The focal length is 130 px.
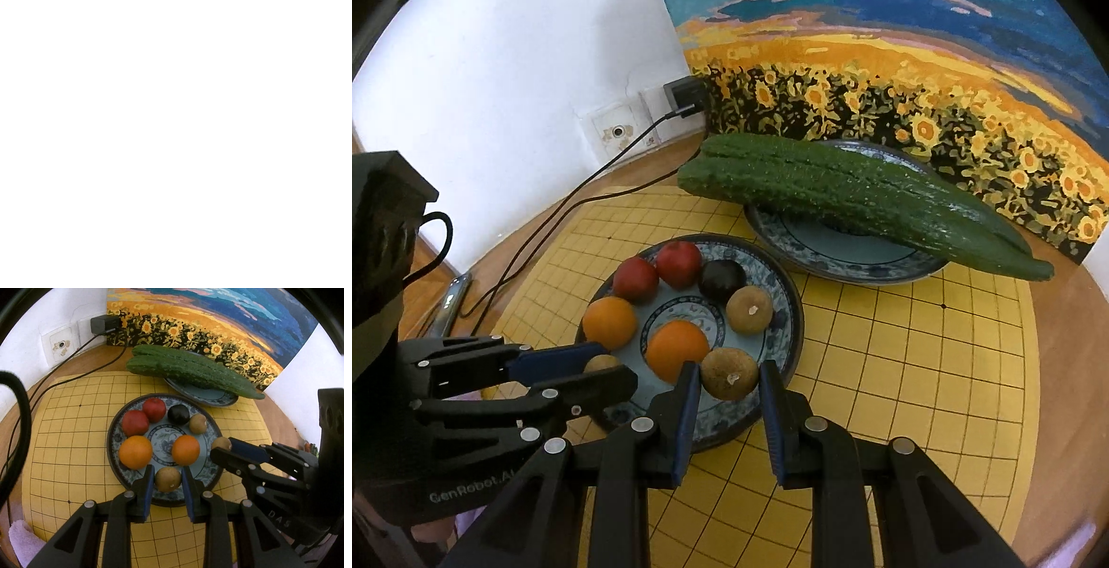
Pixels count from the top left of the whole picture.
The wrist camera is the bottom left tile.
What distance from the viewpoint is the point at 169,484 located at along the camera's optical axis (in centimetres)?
10.9

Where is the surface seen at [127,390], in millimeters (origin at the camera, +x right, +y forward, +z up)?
(-62, 195, 70)

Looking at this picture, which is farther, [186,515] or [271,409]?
[271,409]

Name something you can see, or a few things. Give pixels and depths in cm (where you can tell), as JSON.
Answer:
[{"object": "charger", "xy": [104, 324]}, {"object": "sunflower painting", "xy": [215, 327], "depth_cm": 20.1}, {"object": "yellow grid mat", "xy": [75, 438], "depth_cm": 14.1}, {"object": "fruit plate", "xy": [116, 438], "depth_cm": 14.4}, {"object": "brown fruit", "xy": [168, 479], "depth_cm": 10.8}]

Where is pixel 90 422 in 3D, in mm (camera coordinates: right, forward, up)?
(-102, 156, 17)

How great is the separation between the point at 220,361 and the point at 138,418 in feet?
0.928

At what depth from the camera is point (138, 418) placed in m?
0.137

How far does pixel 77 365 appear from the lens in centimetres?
20.6

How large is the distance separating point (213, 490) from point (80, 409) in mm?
216

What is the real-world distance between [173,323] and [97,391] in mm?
214

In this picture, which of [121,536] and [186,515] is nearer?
[121,536]

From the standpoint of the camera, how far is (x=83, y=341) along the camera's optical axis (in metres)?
0.206

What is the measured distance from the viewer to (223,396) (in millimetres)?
232

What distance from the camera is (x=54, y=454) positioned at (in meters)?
0.124

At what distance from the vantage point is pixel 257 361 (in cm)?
24.9

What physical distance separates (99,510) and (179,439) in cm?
10.4

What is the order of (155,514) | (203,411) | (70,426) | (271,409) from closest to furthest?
(155,514), (70,426), (203,411), (271,409)

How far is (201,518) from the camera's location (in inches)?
2.55
